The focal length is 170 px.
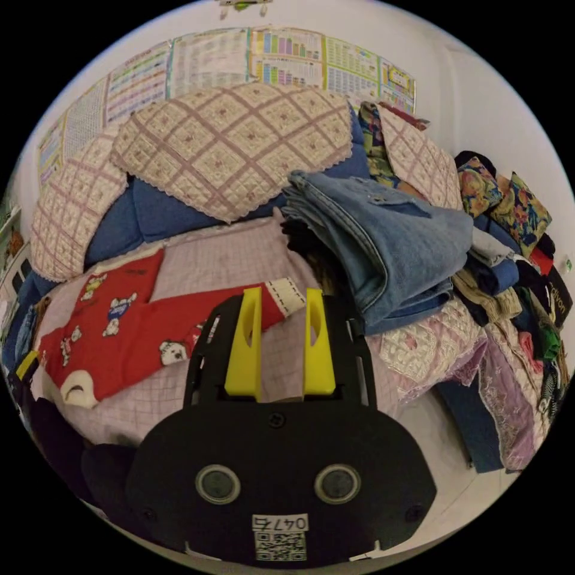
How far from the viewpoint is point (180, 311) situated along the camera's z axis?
31.9 centimetres

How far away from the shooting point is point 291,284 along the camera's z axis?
386 millimetres

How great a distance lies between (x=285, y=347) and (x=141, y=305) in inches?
14.10

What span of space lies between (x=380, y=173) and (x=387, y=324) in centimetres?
86.5

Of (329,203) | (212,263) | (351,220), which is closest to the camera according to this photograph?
(351,220)

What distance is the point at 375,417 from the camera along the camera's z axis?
0.143 ft

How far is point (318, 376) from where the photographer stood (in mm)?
64

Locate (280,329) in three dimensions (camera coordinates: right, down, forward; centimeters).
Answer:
(-1.8, 7.5, 32.0)

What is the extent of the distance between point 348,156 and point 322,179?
52.1 cm

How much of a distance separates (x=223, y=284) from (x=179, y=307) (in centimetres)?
12.4

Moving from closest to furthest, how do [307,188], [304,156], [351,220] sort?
1. [351,220]
2. [307,188]
3. [304,156]

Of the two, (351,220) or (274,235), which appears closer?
(351,220)

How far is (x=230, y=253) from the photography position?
50.5 centimetres

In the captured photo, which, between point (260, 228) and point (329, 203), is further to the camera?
point (260, 228)

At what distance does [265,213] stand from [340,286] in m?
0.477

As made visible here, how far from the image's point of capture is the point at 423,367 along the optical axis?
0.283 meters

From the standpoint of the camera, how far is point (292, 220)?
0.426 metres

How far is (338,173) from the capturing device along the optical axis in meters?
0.617

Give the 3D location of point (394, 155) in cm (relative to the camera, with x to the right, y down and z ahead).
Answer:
(57.7, -74.1, 63.1)

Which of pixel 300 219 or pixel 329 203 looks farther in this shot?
pixel 300 219

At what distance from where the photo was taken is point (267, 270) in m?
0.445

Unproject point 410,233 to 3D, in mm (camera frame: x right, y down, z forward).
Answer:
(172, -80, 194)

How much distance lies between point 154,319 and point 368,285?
418 mm
